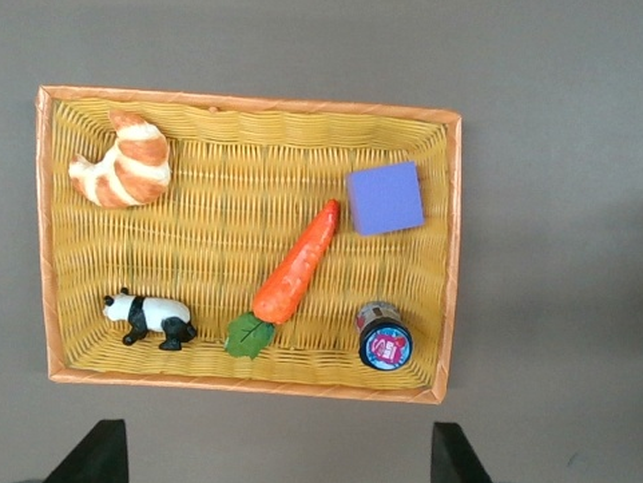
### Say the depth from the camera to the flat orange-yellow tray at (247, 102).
The flat orange-yellow tray at (247, 102) sits about 479mm away.

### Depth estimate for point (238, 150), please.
541mm, roughly.

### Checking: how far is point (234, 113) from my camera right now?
About 489mm.

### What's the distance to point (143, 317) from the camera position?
523mm, roughly.

